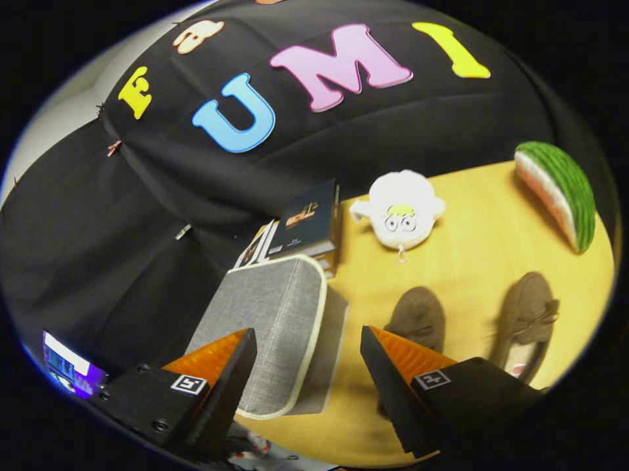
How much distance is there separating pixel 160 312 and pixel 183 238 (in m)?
0.47

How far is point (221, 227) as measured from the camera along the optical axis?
3.450 feet

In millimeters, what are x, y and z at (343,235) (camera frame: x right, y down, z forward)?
(78, -1, 583)

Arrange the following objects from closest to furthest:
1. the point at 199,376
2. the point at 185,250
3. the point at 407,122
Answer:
the point at 199,376
the point at 407,122
the point at 185,250

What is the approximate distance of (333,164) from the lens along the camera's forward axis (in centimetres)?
70.5

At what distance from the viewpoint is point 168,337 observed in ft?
2.52

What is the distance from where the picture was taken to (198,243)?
3.507 ft

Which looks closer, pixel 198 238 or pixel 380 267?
pixel 380 267

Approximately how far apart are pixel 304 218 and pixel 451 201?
35.9 centimetres

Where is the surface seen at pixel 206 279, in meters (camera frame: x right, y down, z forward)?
(-0.585, 0.271, 1.041)

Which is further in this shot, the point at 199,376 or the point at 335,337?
the point at 335,337

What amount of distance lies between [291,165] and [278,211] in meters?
0.26

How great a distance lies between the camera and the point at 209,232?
1069 mm

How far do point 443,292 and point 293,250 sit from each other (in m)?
0.30

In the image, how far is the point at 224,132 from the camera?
67.1 centimetres

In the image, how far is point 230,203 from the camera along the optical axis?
93.3 cm

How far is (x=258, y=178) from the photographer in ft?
2.66

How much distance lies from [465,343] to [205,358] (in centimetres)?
31.2

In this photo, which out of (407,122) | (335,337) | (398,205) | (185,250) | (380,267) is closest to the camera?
(335,337)

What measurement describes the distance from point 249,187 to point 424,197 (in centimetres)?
69.2

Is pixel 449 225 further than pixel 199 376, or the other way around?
pixel 449 225

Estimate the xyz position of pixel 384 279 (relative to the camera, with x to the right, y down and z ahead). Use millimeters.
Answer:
(137, 96, 394)

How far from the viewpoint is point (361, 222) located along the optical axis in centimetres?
57.7
